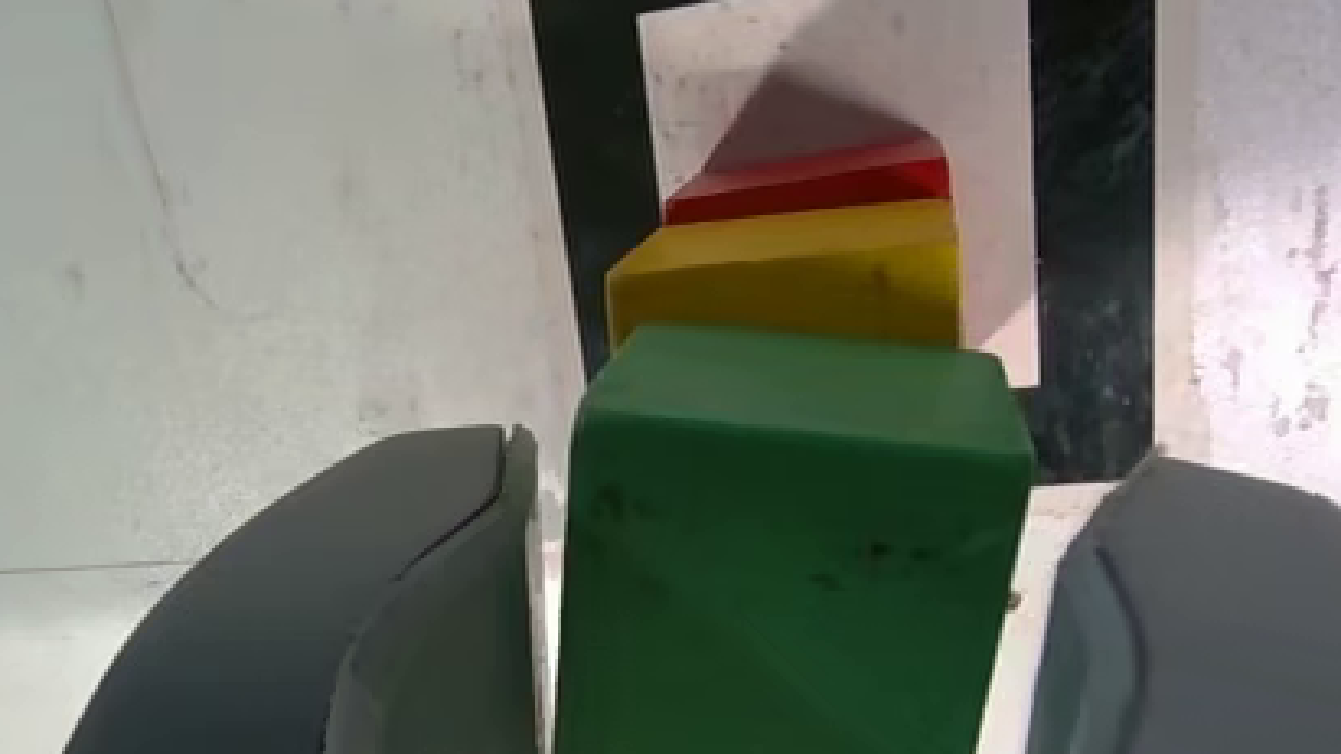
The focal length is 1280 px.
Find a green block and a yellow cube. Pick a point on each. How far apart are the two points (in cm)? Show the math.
Green block: at (797, 510), depth ≈ 10.6 cm
Yellow cube: at (840, 269), depth ≈ 14.3 cm
Difference across the image ≈ 3.1 cm
Depth difference = 14.3 - 10.6 = 3.7 cm
Distance = √(difference across the image² + depth difference²) = √(3.1² + 3.7²) = 4.8 cm
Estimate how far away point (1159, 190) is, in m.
0.203
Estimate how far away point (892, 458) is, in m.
0.103
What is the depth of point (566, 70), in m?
0.219
